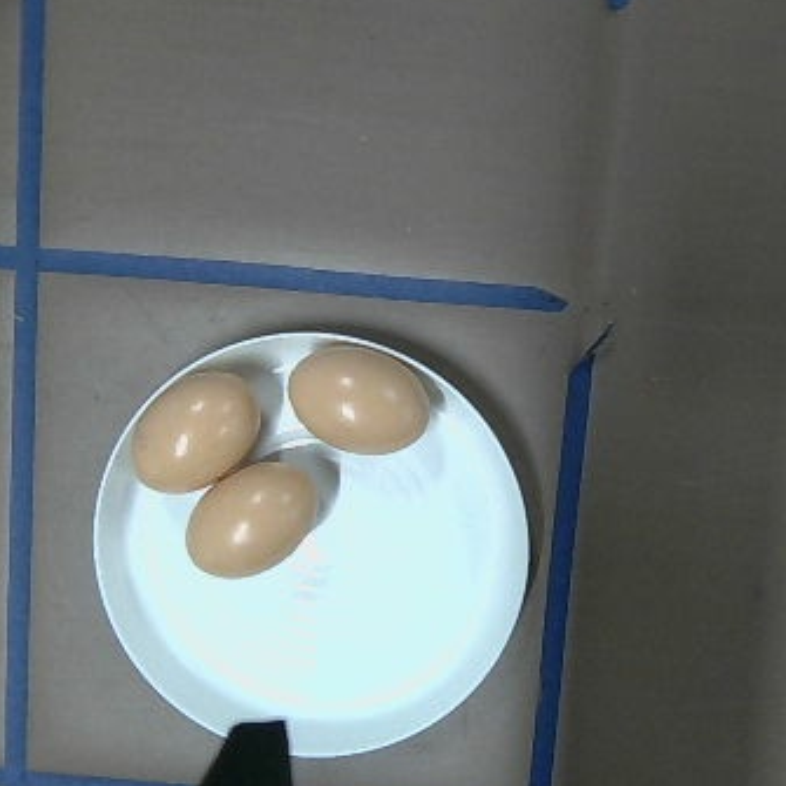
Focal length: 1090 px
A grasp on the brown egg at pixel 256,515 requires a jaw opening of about 5.4 cm.
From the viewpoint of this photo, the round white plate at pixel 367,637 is 47.6 cm away.
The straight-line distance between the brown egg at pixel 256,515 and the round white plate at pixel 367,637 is 8.3 cm.
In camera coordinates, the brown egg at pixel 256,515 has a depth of 43.1 cm.
